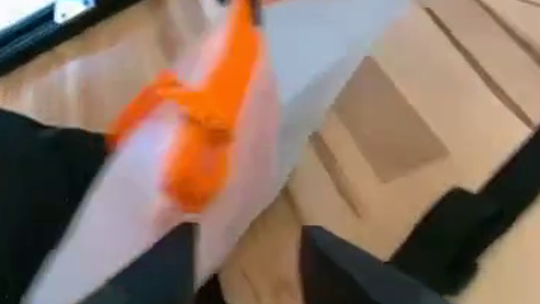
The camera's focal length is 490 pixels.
Compared with the fingertips, the narrow black strap at [468, 220] sits off to the side by 5.1in to the right.
